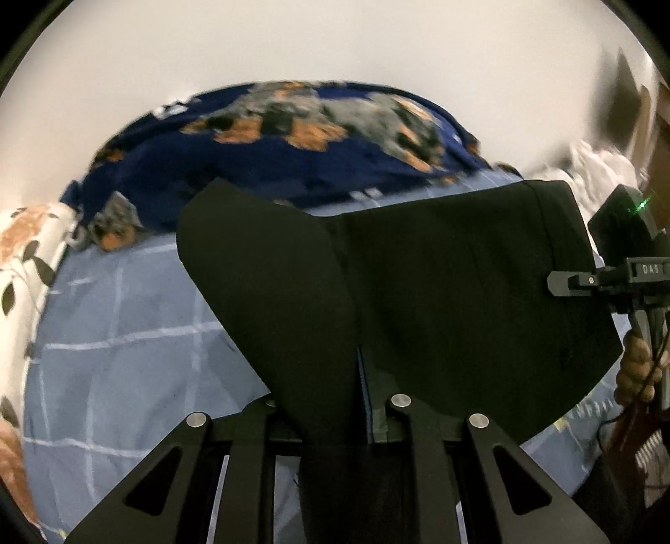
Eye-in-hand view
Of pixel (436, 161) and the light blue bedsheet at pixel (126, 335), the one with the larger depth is pixel (436, 161).
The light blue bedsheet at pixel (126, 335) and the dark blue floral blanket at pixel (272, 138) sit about 12.0 inches from each other.
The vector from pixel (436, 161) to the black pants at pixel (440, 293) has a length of 14.2 inches.
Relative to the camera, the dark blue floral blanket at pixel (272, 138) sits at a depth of 11.8 inches.
